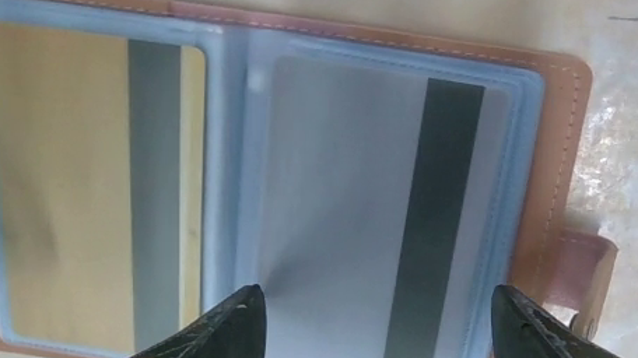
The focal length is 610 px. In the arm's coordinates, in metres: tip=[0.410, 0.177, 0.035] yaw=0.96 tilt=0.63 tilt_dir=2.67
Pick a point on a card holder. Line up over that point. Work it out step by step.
Card holder: at (210, 148)
Going straight down, the gripper lands at: (382, 284)
Offset right in the picture: about -0.045 m
Offset up in the picture: about 0.033 m
Picture right, in the arm's axes = (cos(yaw), sin(yaw)) = (cos(0.96), sin(0.96)) = (0.574, 0.819)
Picture up, in the arm's axes = (-sin(yaw), cos(yaw)) = (-0.819, 0.574)
Move = offset right * picture right + offset up * picture up = -0.045 * (0.574, 0.819) + 0.033 * (-0.819, 0.574) = (-0.053, -0.018) m
Goal = tip + move = (0.410, 0.177) + (-0.053, -0.018) = (0.357, 0.159) m
Length of the move = sqrt((-0.053)^2 + (-0.018)^2) = 0.056 m
Lined up before the move (within 0.02 m)? 0.056 >= 0.02, so no
